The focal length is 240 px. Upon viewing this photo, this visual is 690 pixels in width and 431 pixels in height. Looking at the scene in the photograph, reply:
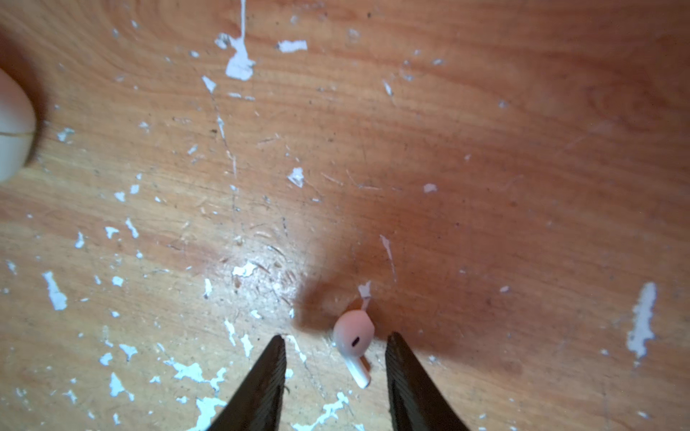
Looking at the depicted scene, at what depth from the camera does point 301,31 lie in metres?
0.085

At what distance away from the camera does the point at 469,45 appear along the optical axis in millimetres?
80

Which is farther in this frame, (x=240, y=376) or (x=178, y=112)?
(x=240, y=376)

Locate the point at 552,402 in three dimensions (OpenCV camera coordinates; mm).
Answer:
(89, 75, 100)

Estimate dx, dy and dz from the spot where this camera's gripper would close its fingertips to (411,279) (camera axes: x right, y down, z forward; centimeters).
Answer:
(3.1, -2.4, 0.3)

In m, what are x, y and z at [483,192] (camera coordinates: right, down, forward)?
(0.053, -0.006, 0.088)

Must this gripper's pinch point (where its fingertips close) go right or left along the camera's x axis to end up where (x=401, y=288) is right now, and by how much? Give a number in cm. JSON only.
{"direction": "right", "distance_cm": 2.7}

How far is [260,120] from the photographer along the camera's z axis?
9.3cm

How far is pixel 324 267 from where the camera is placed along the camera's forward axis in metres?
0.101

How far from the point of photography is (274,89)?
3.53 inches

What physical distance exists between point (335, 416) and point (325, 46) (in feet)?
0.486

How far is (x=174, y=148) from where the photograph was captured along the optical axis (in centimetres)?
9.9

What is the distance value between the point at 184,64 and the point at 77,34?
46 mm

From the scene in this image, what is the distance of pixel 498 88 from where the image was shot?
3.19 inches

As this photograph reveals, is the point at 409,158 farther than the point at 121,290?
No

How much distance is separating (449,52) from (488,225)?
0.059 meters

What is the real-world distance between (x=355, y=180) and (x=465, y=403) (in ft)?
0.336

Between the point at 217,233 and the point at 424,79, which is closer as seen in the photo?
the point at 424,79

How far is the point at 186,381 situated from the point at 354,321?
0.094 meters

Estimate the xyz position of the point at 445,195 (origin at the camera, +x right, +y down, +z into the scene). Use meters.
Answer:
(0.040, -0.004, 0.090)

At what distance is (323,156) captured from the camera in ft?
0.303

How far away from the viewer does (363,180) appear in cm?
9.2

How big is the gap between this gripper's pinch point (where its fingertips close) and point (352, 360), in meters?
0.014

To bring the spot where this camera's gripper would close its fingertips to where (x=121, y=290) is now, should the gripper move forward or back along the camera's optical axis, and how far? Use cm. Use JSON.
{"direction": "forward", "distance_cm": 2.1}

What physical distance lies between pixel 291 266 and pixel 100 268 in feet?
0.308
